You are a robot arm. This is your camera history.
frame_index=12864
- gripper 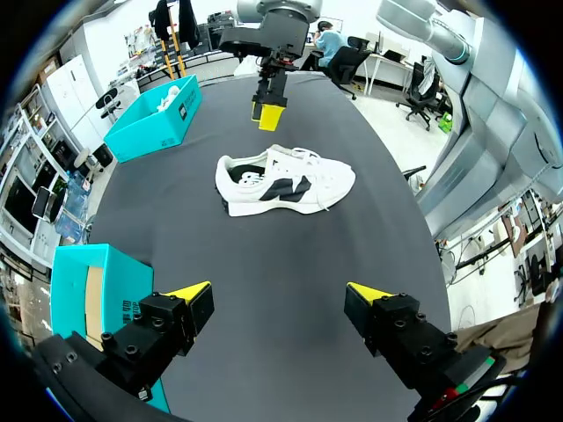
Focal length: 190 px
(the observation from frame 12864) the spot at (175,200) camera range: 406 mm
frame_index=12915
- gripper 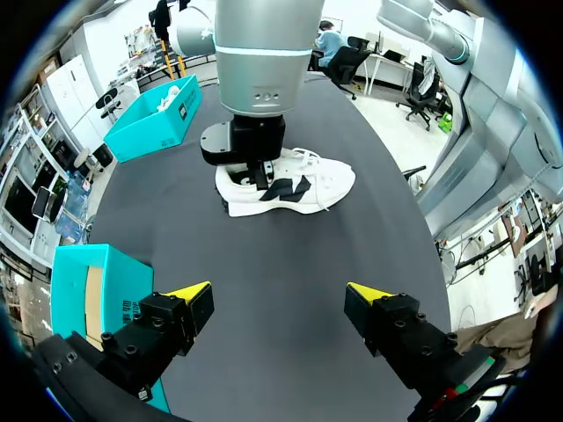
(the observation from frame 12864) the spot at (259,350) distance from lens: 256 mm
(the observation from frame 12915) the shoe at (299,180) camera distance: 338 mm
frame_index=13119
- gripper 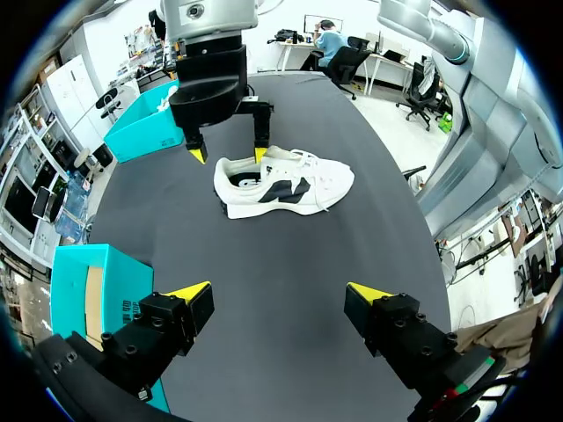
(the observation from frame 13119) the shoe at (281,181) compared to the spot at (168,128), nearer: The shoe at (281,181)
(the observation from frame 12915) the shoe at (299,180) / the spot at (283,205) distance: 61 mm
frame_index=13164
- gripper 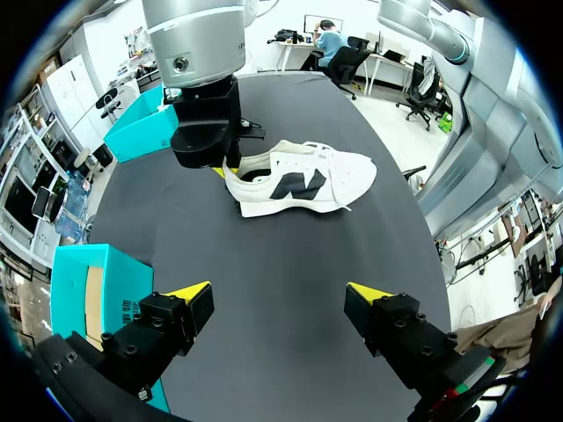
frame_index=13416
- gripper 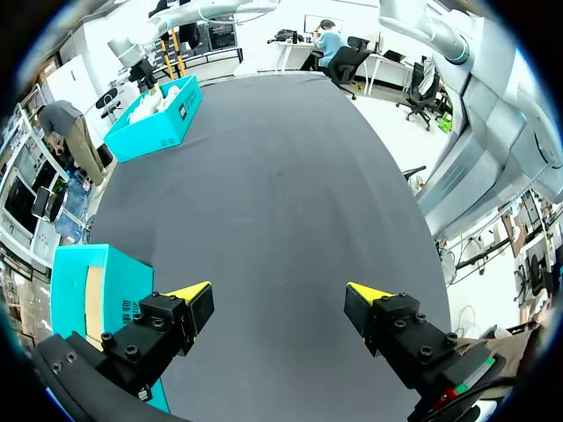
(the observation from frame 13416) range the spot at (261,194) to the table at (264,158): 119 mm
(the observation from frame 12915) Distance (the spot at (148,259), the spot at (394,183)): 634 mm
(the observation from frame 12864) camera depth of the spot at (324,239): 355 mm
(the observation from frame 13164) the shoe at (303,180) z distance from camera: 310 mm
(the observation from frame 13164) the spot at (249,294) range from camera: 305 mm
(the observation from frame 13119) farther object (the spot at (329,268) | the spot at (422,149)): The spot at (422,149)
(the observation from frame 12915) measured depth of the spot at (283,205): 370 mm
